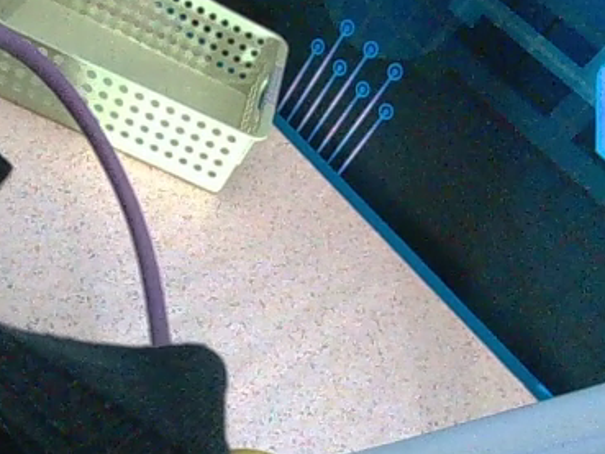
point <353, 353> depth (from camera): 573 mm
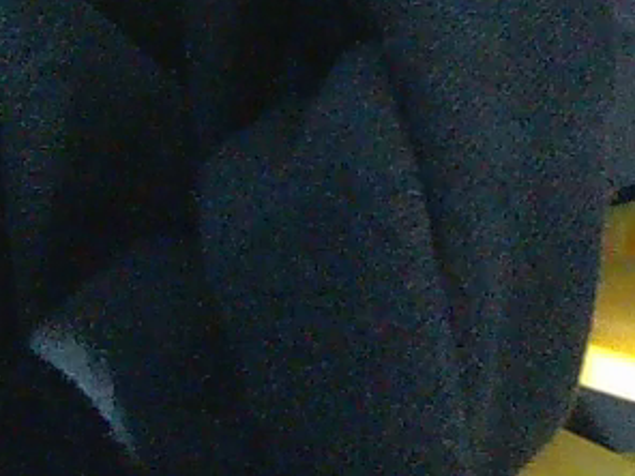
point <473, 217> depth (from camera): 80 mm
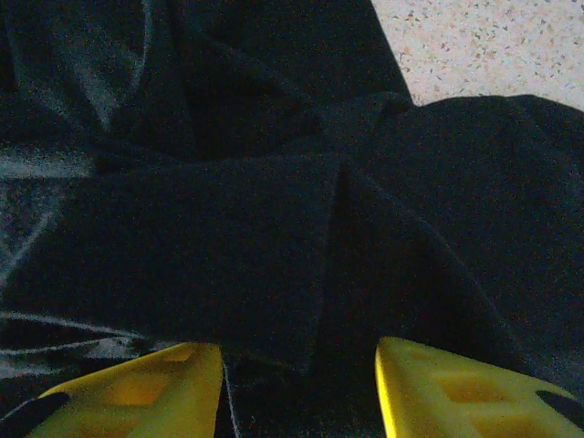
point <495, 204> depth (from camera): 133 mm
